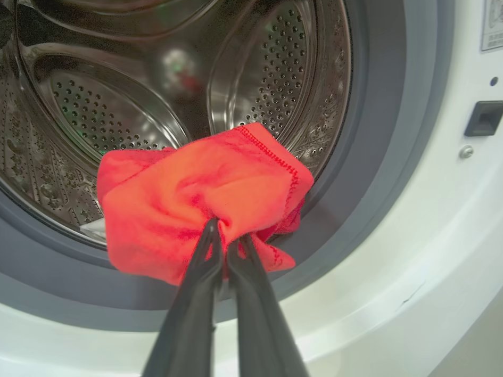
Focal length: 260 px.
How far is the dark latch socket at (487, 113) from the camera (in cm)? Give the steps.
True size ≈ 2.0 cm
Edges: (478, 136), (493, 100)
Size in the image = √((493 − 478)² + (136 − 100)²) = 39 px
Distance = focal length × true size ÷ size in the image = 260 × 2.0 ÷ 39 = 13.3 cm
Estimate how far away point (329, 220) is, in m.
0.175
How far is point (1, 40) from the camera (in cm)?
27.4
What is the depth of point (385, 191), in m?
0.151
